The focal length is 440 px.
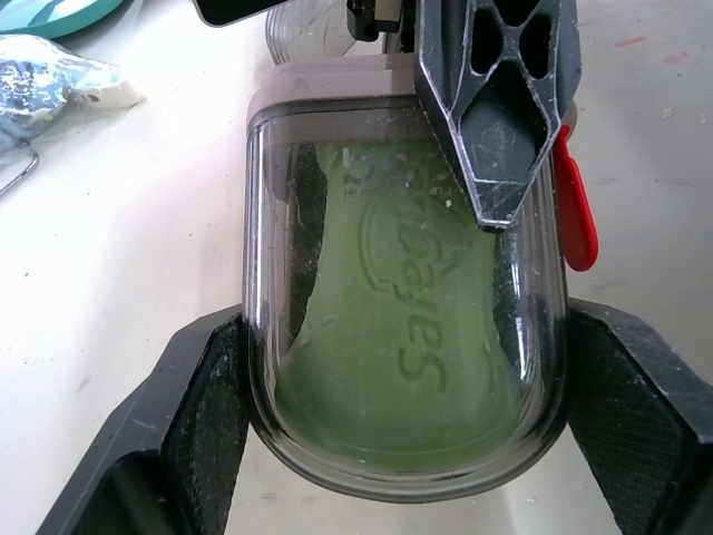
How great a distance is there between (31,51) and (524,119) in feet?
1.007

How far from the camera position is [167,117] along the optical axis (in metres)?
0.251

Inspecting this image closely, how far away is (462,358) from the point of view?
0.258 feet

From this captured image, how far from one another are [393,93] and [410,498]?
78 mm

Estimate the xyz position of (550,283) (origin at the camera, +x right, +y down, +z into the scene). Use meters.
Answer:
(0.036, 0.003, 0.082)

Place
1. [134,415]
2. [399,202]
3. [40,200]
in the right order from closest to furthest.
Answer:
[134,415] < [399,202] < [40,200]

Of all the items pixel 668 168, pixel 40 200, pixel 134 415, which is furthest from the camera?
pixel 40 200

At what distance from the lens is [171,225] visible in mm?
201

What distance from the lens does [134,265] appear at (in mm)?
194

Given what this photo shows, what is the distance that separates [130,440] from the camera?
0.188 feet

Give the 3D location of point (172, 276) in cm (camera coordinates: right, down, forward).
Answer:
(-8.0, 0.4, 18.5)

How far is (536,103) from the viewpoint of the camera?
0.065 meters

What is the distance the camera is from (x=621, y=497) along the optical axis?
71 mm

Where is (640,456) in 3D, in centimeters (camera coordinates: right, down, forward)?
(4.2, 2.8, 6.5)

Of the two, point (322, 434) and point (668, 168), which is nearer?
point (322, 434)

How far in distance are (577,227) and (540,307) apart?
0.017m

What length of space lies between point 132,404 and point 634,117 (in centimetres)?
18.7

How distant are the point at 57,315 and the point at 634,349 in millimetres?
216

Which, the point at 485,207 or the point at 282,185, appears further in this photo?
the point at 282,185

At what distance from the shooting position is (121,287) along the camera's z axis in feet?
0.623

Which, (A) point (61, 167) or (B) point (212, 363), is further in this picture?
(A) point (61, 167)

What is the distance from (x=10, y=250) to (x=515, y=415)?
0.849ft

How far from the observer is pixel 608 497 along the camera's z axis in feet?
0.247
